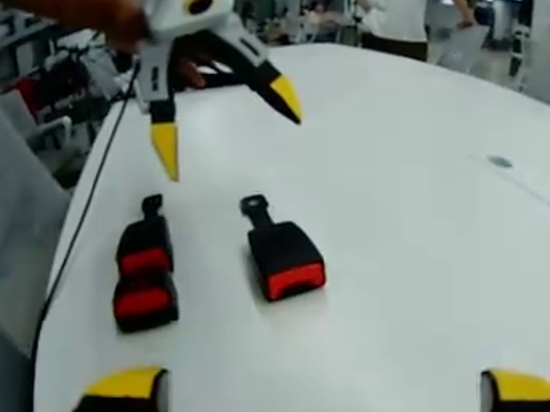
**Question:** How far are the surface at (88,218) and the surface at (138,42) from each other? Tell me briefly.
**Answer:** Approximately 9.1 inches.

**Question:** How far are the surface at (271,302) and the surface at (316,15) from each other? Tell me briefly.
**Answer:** Approximately 234.9 inches.

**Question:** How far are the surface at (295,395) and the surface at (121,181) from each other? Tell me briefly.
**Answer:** Approximately 15.8 inches.

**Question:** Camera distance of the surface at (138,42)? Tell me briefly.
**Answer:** Roughly 10.8 inches from the viewpoint.

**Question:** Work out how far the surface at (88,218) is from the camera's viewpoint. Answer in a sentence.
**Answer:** I'd say 15.3 inches.

